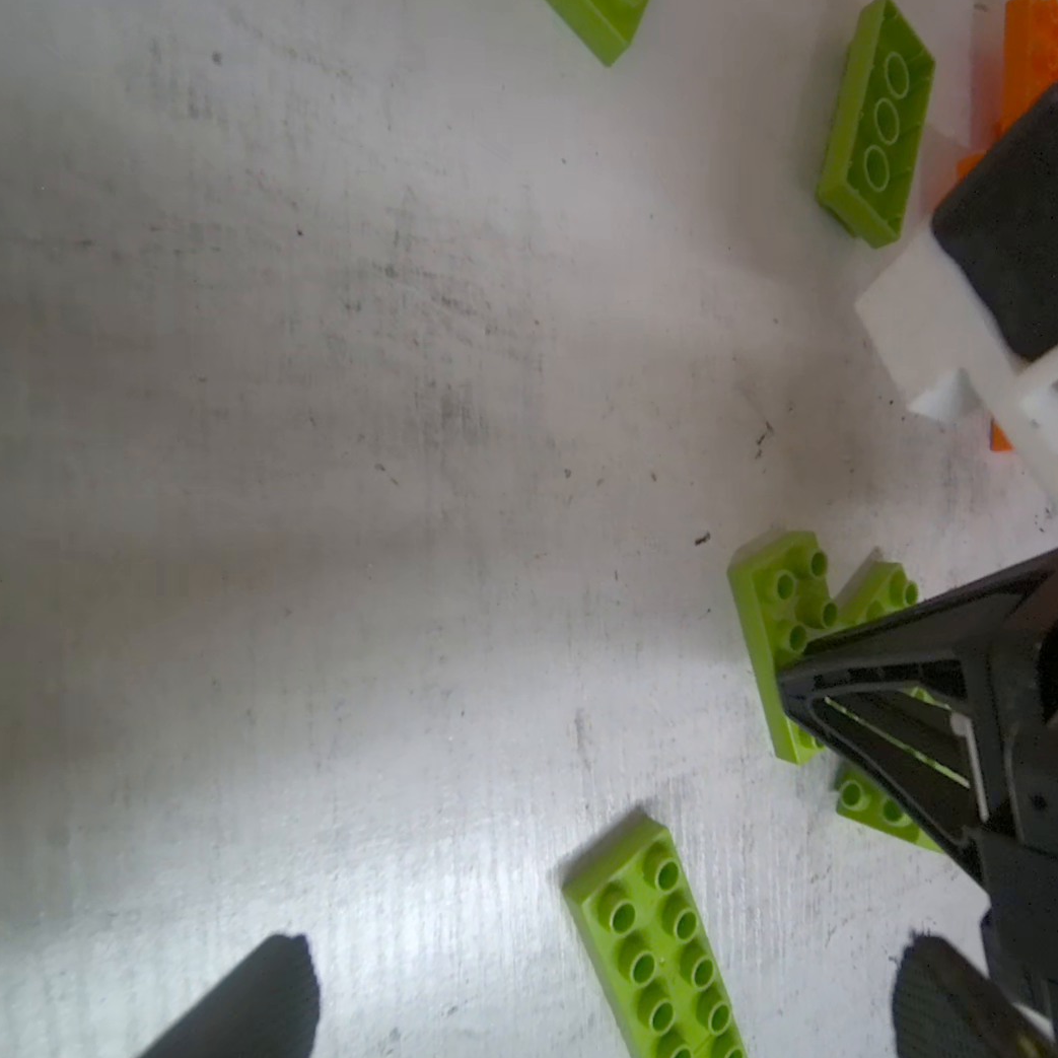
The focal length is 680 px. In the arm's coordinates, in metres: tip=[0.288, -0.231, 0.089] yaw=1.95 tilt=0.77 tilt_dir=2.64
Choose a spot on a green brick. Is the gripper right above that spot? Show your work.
Green brick: pixel (891, 66)
Spot straight below the gripper: (411, 824)
Error right in the image ~ 0.155 m
Error up in the image ~ 0.210 m
Image right, in the arm's axes = (cos(yaw), sin(yaw)) = (cos(1.95), sin(1.95)) = (-0.370, 0.929)
Image up, in the arm's axes = (-sin(yaw), cos(yaw)) = (-0.929, -0.370)
Move = error right * image right + error up * image up = 0.155 * (-0.370, 0.929) + 0.210 * (-0.929, -0.370) = (-0.252, 0.066) m
Target = tip + move = (0.288, -0.231) + (-0.252, 0.066) = (0.036, -0.165) m
Length of the move = sqrt((-0.252)**2 + 0.066**2) = 0.260 m
Lined up (within 0.02 m)? 0.260 >= 0.02, so no
